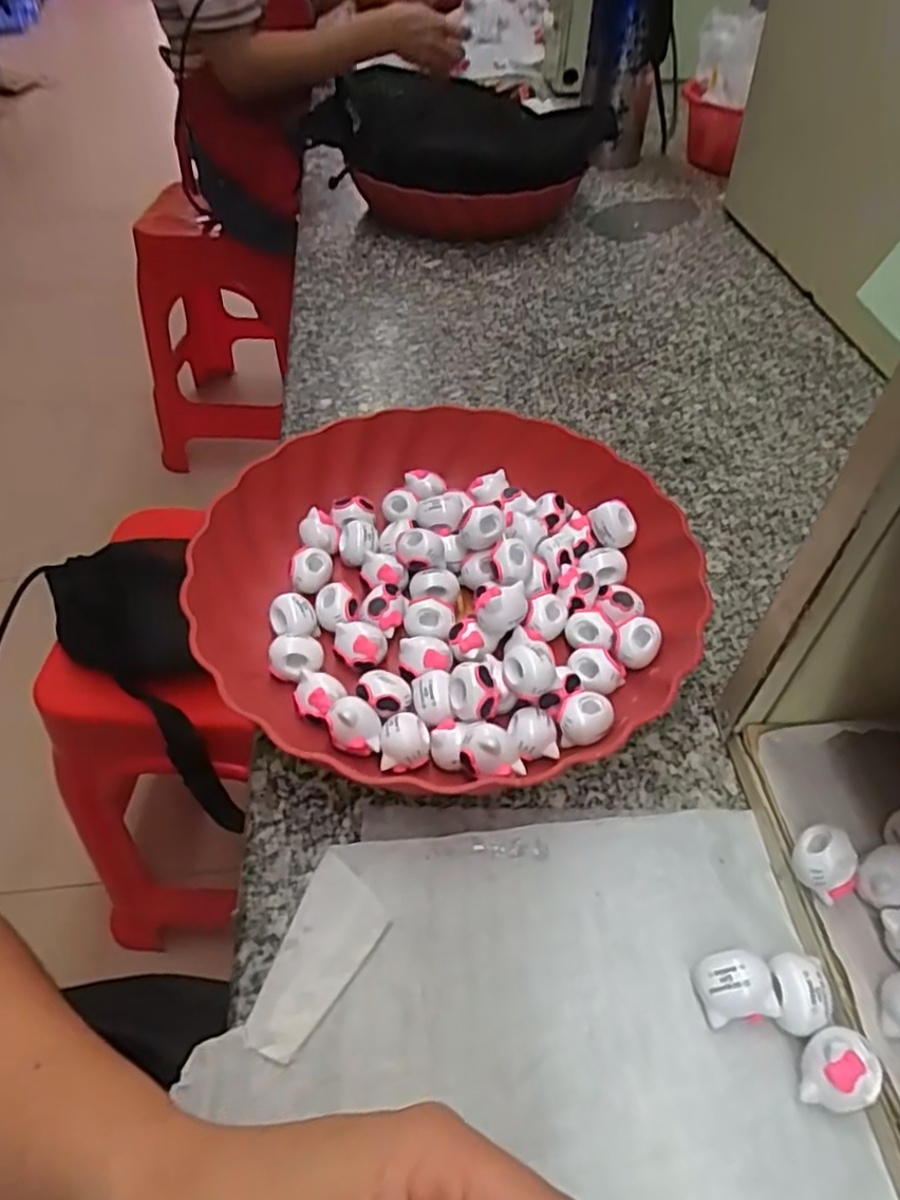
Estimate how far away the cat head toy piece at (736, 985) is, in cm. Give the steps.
Edges: (697, 996), (773, 979)
Physical size ≈ 2.7 cm
Size in the image = √((773 − 697)² + (996 − 979)²) = 78 px
Focal length ≈ 730 px
Depth = focal length × physical size ÷ size in the image = 730 × 2.7 ÷ 78 = 25.3 cm
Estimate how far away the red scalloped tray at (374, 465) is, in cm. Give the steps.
Edges: (183, 600), (711, 600)
Physical size ≈ 26.9 cm
Size in the image = 711 − 183 = 528 px
Depth = focal length × physical size ÷ size in the image = 730 × 26.9 ÷ 528 = 37.2 cm
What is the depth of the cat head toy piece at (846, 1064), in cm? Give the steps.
Edges: (839, 1026), (839, 1114)
Physical size ≈ 2.9 cm
Size in the image = 1114 − 1026 = 88 px
Depth = focal length × physical size ÷ size in the image = 730 × 2.9 ÷ 88 = 24.1 cm
